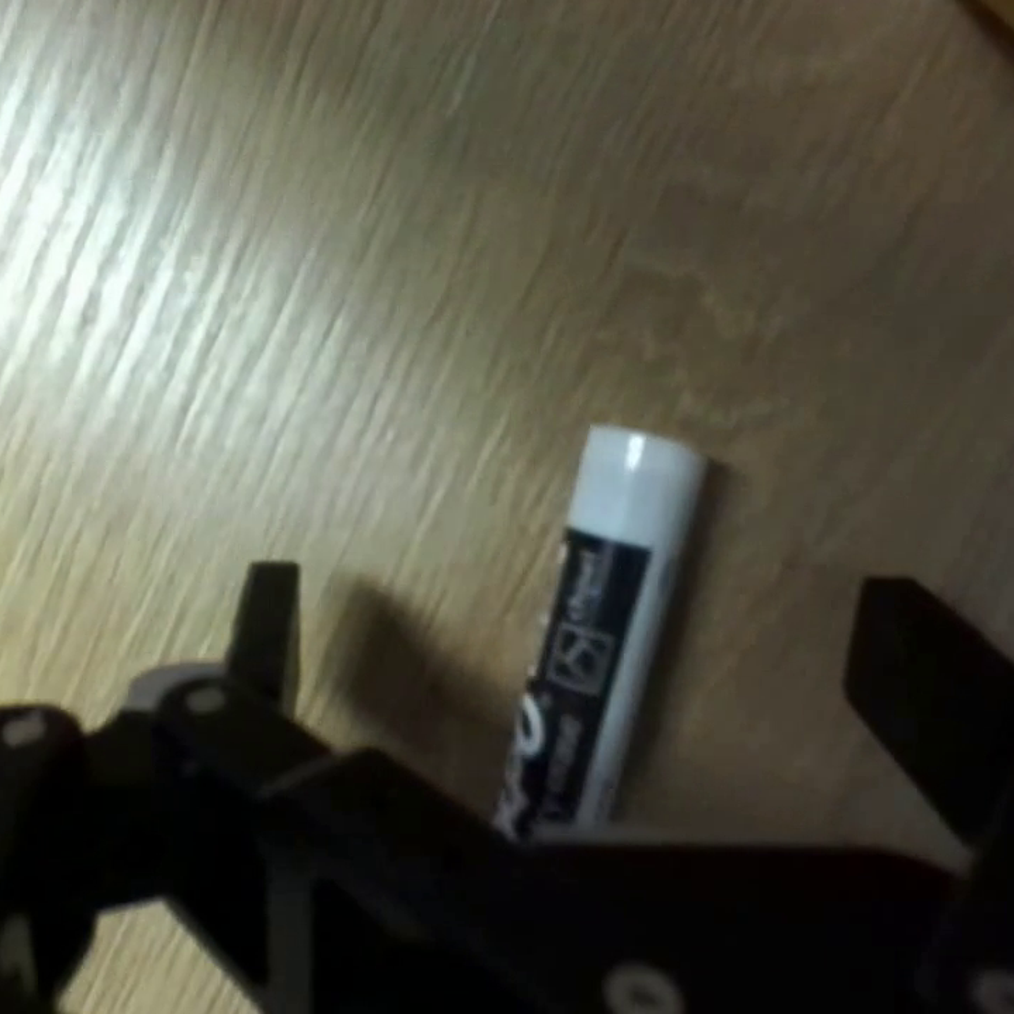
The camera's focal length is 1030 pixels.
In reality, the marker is 18 mm wide.
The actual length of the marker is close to 67 mm.
